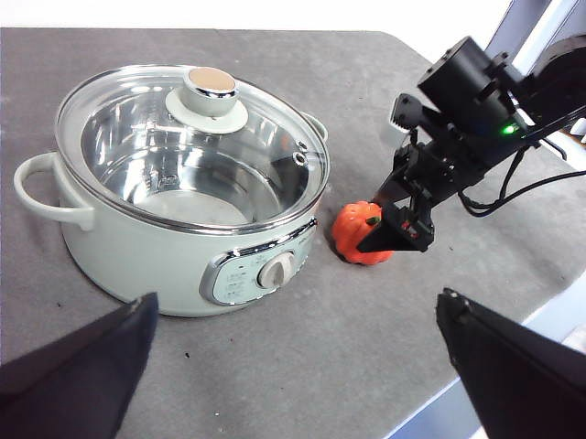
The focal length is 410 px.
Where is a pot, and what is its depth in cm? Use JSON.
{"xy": [189, 174], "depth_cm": 49.8}
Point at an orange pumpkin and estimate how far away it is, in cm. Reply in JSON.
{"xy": [357, 219], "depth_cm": 50.1}
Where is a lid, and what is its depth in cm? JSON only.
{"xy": [243, 169], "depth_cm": 48.9}
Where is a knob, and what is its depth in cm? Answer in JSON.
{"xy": [277, 272], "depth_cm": 36.0}
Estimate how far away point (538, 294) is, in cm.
57.3
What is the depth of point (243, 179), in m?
0.496
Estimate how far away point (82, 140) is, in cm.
35.0
